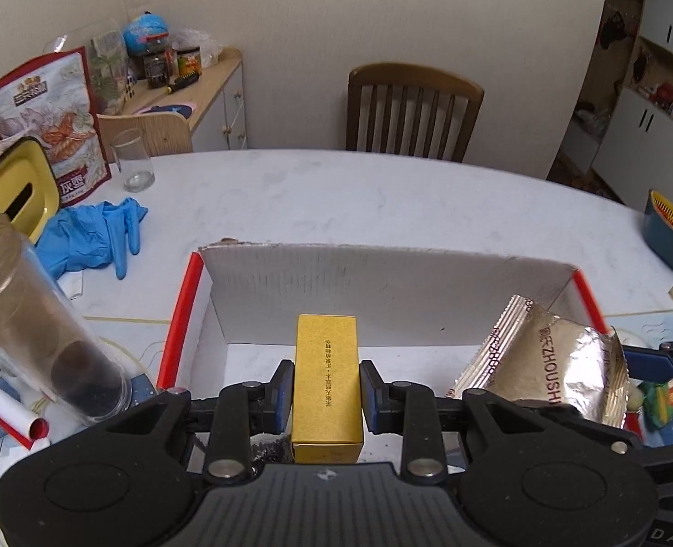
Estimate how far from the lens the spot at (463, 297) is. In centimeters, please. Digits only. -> 23.9
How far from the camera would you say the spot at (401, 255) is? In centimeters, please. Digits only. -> 21.1
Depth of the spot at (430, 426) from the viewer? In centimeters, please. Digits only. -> 7.5
